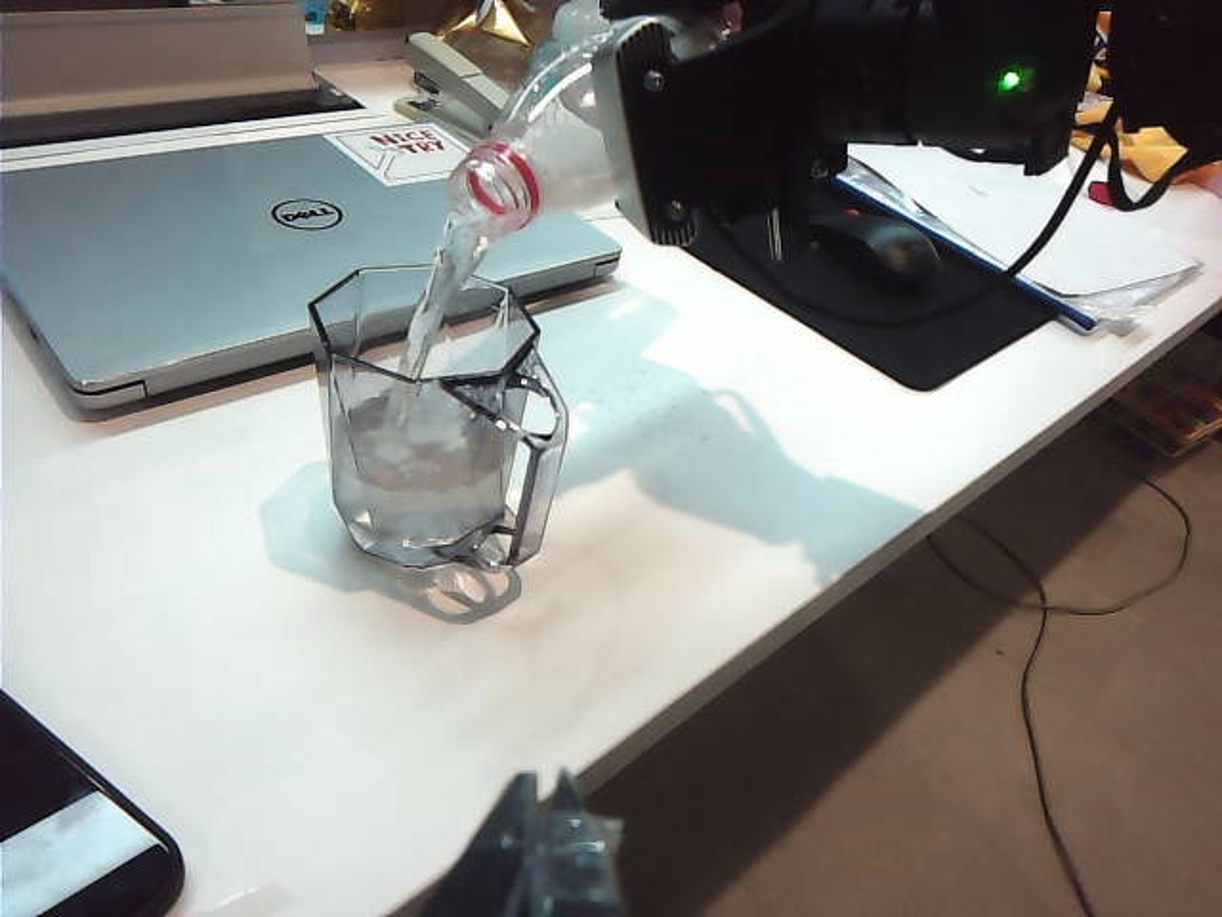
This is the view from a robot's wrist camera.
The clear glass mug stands 4.0 inches high.
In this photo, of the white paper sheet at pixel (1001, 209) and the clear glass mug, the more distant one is the white paper sheet.
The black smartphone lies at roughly 9.7 inches from the camera.
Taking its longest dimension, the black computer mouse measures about 3.7 inches.
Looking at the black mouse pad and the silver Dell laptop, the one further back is the black mouse pad.
